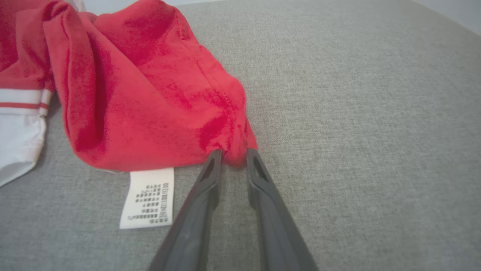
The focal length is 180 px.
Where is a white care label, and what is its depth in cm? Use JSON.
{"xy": [147, 211], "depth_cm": 9.9}
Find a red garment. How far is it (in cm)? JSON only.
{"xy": [152, 98], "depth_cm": 11.6}
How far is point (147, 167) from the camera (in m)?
0.110
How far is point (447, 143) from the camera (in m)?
0.110
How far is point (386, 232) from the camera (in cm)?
8.9
